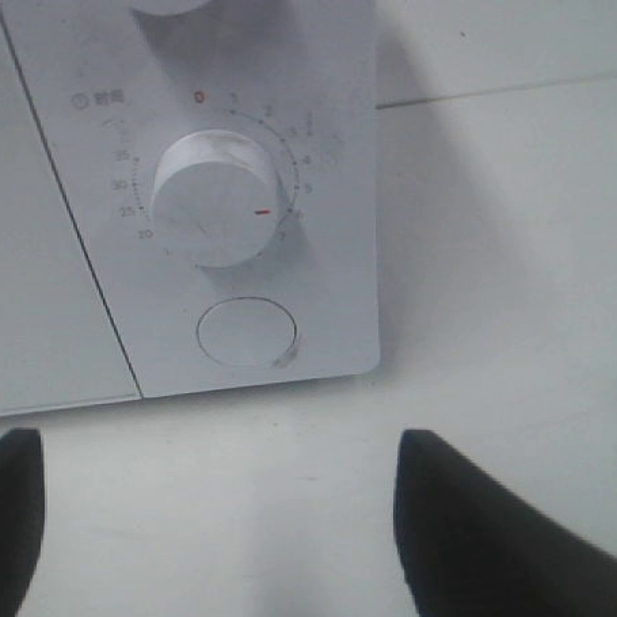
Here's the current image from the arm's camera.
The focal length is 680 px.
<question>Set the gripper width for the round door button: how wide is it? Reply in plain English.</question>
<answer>I'd say 0.036 m.</answer>
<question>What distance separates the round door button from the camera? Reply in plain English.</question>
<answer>Maybe 0.240 m.</answer>
